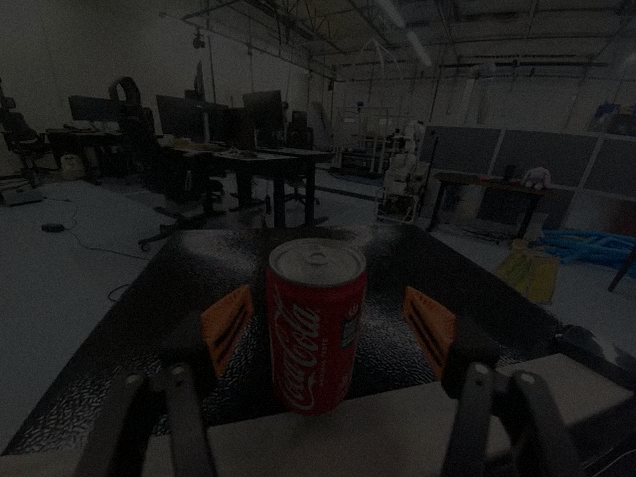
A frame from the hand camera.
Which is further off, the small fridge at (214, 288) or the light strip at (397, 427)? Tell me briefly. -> The small fridge is the more distant one.
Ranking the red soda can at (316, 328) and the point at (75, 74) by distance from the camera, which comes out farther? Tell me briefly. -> The point at (75, 74), by depth.
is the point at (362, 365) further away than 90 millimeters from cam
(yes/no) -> yes
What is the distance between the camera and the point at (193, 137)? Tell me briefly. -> Somewhere near 2426 millimeters.
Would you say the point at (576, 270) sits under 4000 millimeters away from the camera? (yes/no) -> yes
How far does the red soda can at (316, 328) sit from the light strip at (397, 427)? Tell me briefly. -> My estimate is 95 millimeters.
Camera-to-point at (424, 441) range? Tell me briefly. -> 145 millimeters from the camera.
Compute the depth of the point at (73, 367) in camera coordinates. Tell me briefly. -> The camera is 177 millimeters from the point at (73, 367).
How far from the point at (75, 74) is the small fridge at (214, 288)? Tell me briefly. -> Approximately 6124 millimeters.
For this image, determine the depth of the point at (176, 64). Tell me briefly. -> 4801 millimeters or so.
